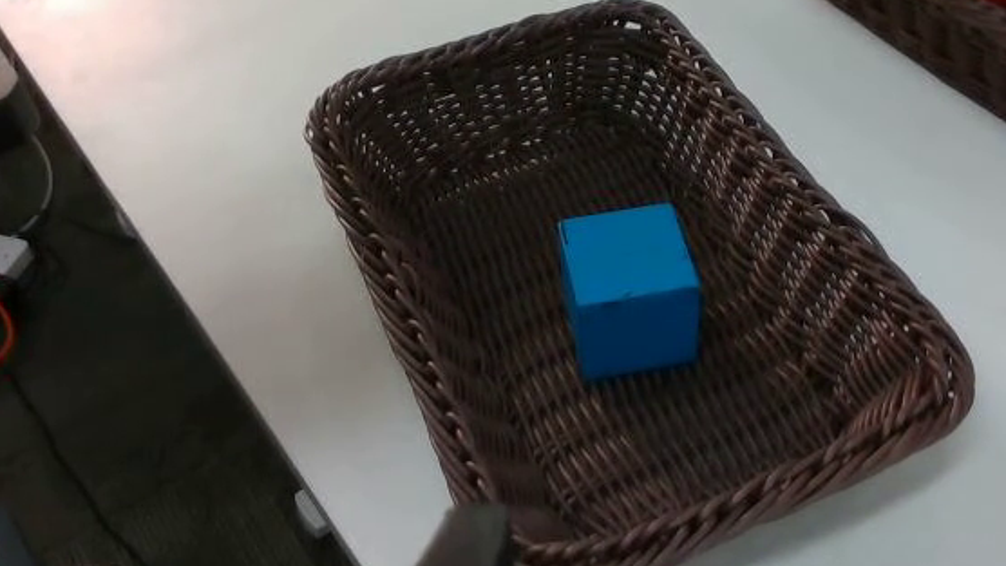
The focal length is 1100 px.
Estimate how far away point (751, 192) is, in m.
0.502
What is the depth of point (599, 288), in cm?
44.2
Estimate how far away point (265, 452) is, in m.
1.396
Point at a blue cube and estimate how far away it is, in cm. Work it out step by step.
Position in the image: (630, 279)
Endpoints: (619, 212), (646, 369)
Size in the image = sqrt((646 - 619)^2 + (369 - 212)^2) = 159 px
True size ≈ 6.8 cm
Distance = focal length * true size / size in the image = 1100 * 6.8 / 159 = 47.0 cm
